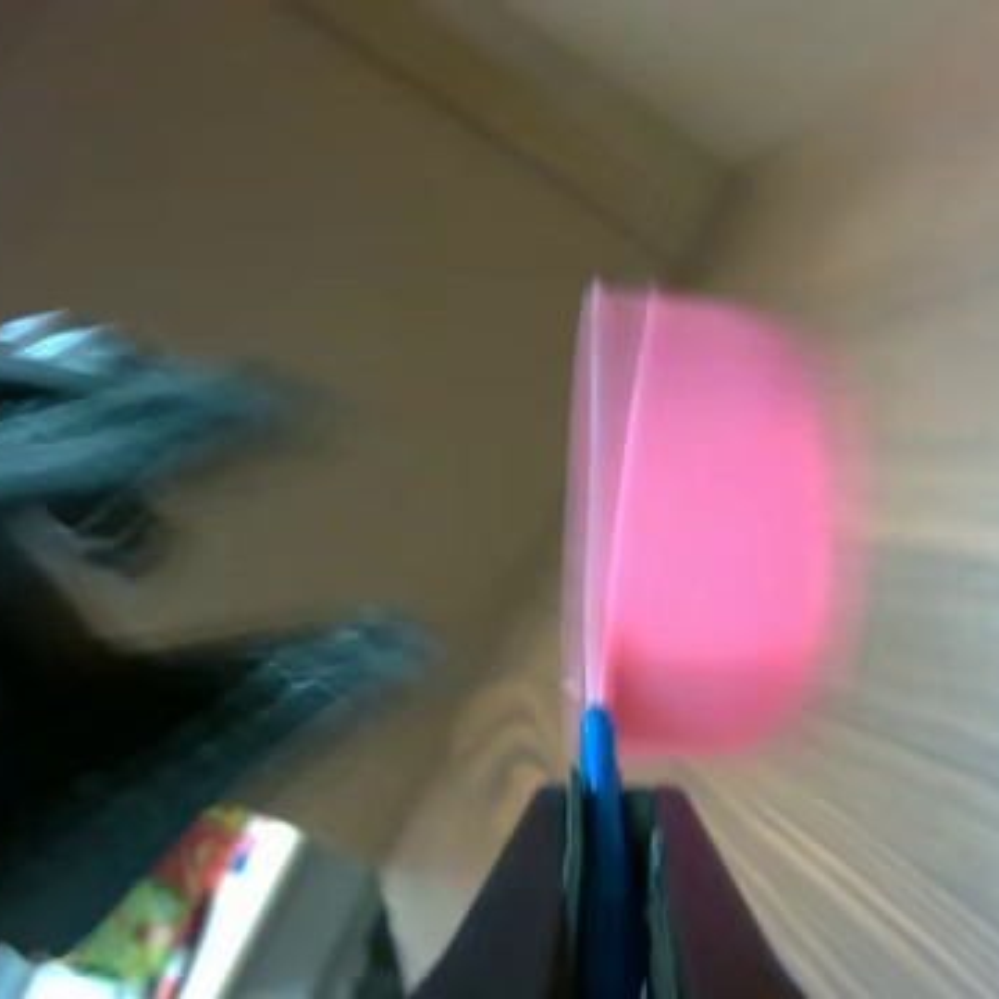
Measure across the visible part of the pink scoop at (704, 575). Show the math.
Physical span ≈ 5.5 cm
Opposite edges: (704, 301), (704, 750)
Apparent span = 750 − 301 = 449 px
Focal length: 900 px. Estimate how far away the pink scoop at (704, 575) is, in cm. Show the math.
Depth = focal length × physical span ÷ apparent span = 900 × 5.5 ÷ 449 = 11.0 cm
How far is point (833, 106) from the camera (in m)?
0.758
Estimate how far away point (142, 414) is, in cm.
12.9
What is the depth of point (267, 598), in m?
0.815
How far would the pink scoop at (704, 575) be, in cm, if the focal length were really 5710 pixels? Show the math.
Depth = focal length × physical span ÷ apparent span = 5710 × 5.5 ÷ 449 = 69.9 cm
